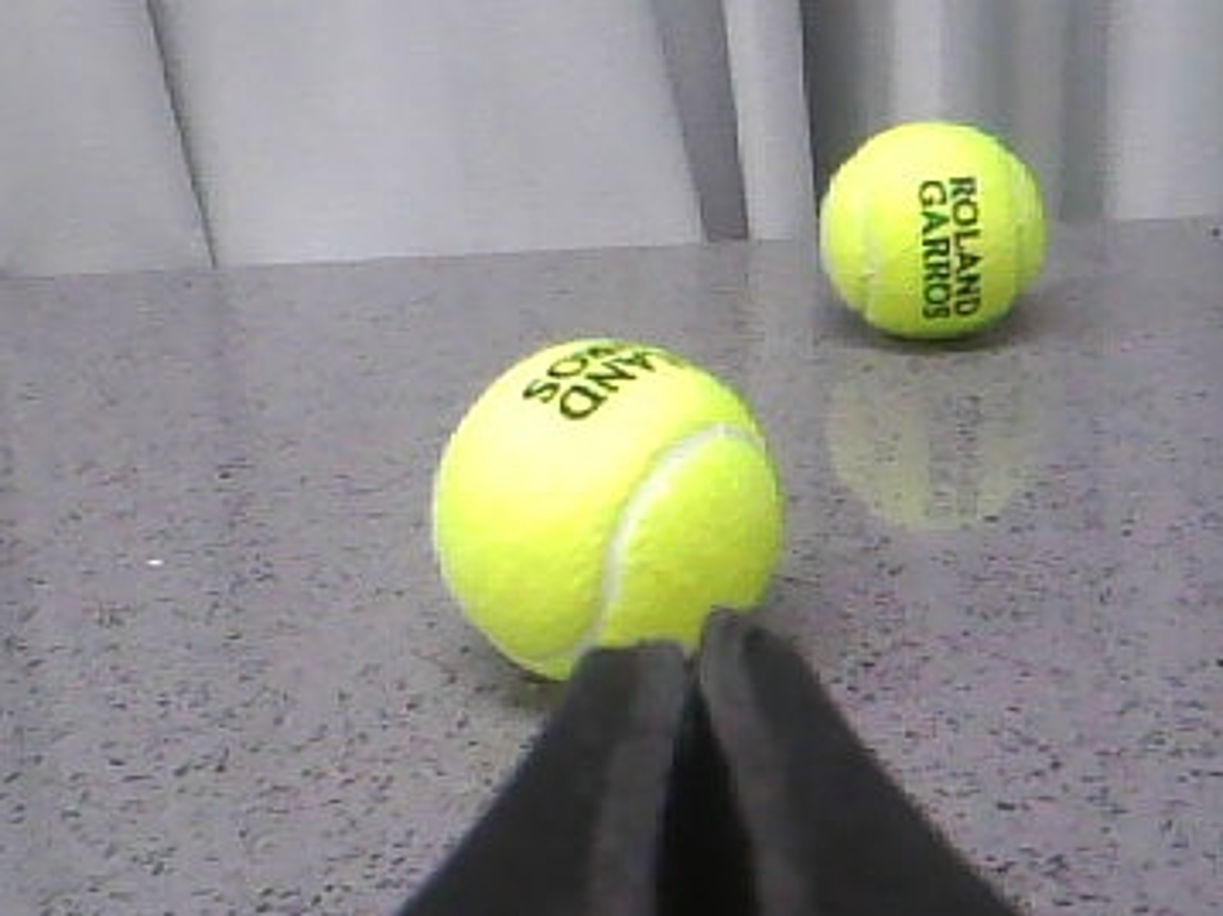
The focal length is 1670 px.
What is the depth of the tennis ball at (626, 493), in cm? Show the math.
Real size ≈ 6.6 cm
Edge pixels: (436, 539), (771, 459)
Size in pixels = √((771 − 436)² + (539 − 459)²) = 344 px
Distance from the camera = focal length × real size / size in pixels = 1670 × 6.6 / 344 = 32.0 cm
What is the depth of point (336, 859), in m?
0.285
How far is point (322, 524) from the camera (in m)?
0.420
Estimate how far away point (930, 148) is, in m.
0.501
